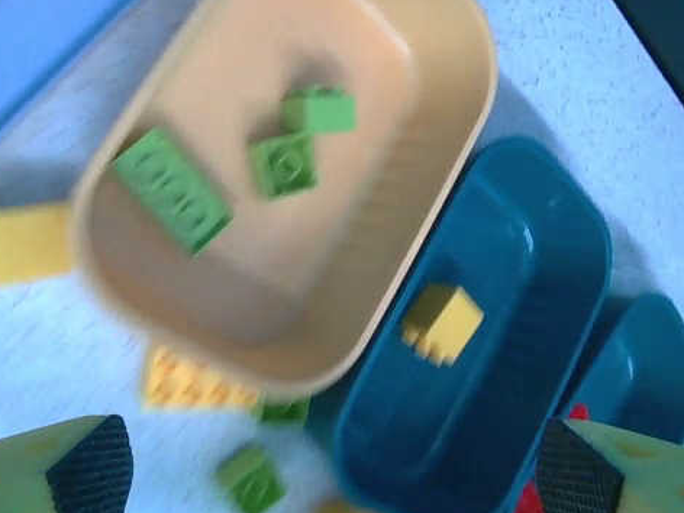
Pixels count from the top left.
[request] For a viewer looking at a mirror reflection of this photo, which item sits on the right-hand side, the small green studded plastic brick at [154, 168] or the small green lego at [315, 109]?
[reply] The small green studded plastic brick
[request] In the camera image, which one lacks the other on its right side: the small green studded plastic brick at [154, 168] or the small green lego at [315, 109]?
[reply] The small green lego
